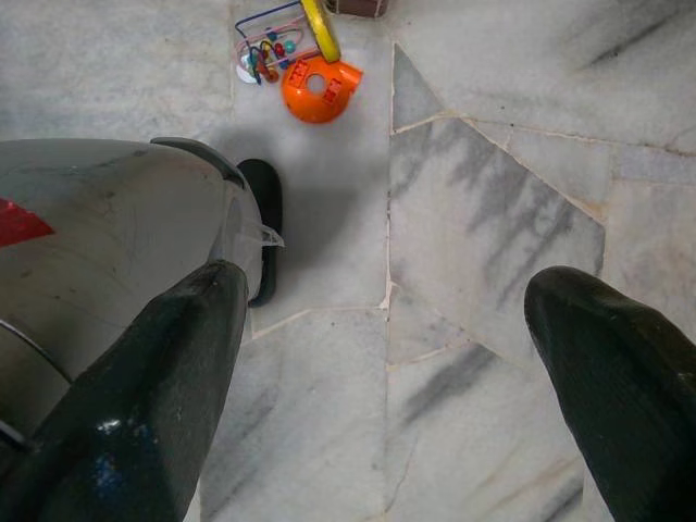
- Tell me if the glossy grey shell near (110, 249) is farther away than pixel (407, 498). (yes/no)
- No.
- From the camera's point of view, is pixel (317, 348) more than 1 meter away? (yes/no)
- No.
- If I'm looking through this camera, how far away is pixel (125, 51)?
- From the viewpoint of this photo, pixel (125, 51) is 0.566 meters away.
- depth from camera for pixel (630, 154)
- Pixel (630, 154) appears at a camera distance of 0.637 meters.
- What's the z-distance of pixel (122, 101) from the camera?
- As far as I can tell, pixel (122, 101) is 0.576 meters from the camera.
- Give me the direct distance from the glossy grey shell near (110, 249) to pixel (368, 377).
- Pixel (368, 377) lies at a distance from the glossy grey shell near (110, 249) of about 0.580 meters.
